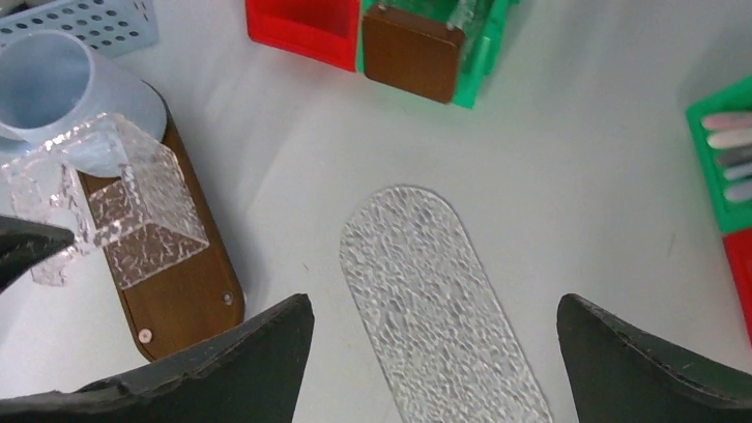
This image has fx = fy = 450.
Estimate how far the light blue mug sits to the left or right of the gripper tips. Answer in centimetres.
Answer: 33.7 to the left
How far ahead of the fingertips, in the direction they point, is the light blue mug in centimetres? Leave out the unit.
Answer: 28.5
